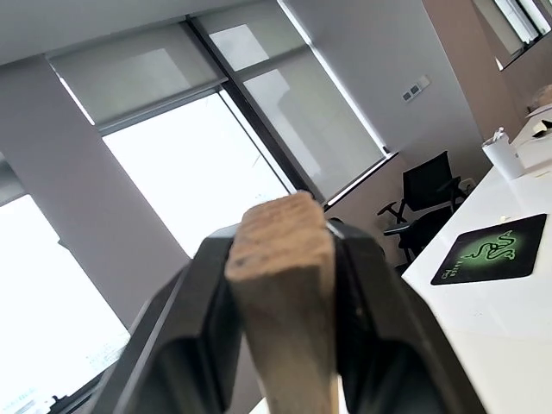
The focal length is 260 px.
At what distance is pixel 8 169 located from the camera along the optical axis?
4.880ft

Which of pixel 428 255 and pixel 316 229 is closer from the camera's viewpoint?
pixel 316 229

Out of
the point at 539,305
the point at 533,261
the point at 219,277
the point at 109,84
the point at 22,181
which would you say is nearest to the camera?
the point at 219,277

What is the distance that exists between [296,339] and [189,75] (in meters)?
2.236

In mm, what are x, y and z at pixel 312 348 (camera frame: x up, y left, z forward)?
(-36, -9, 73)

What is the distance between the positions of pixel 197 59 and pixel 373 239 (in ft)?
7.576

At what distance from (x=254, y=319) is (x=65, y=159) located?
6.113ft

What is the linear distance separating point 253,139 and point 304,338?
2111mm

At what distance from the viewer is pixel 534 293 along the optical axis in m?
0.499

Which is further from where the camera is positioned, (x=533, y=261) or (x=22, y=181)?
(x=22, y=181)

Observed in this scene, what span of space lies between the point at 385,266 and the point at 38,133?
1.981 meters

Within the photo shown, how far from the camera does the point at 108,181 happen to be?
151.7 cm

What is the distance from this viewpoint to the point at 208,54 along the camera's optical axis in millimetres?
1984

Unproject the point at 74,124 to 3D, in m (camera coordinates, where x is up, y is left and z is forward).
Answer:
(0.544, 1.184, 1.502)

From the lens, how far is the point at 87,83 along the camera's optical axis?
1.649 m

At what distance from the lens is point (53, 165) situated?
1.431m

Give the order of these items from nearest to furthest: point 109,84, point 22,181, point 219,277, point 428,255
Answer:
point 219,277 < point 428,255 < point 22,181 < point 109,84

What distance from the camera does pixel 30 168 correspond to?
1389mm

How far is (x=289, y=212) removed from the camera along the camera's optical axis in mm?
84

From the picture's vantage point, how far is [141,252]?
151.6 cm

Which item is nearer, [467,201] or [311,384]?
[311,384]

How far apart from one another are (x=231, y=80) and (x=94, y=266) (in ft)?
5.215

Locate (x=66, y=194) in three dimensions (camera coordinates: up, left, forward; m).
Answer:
(0.136, 1.170, 1.432)
